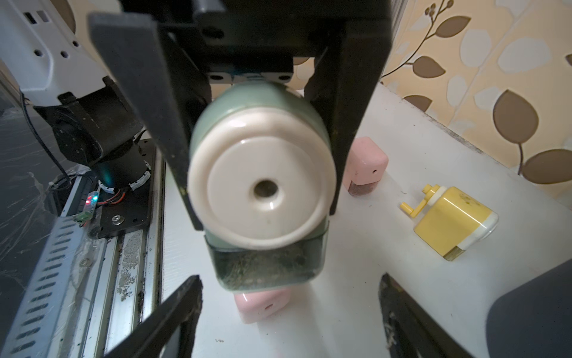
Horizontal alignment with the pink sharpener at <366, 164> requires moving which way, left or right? right
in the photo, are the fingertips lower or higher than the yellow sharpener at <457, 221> lower
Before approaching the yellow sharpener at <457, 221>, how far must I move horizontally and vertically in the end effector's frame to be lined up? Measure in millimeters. right by 218, down by 81
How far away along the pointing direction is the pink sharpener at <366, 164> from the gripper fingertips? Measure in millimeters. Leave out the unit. 229
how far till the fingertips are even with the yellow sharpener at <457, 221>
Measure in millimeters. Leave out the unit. 151
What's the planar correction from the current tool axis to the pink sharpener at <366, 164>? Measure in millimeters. right by 117, down by 39
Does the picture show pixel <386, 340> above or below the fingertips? below
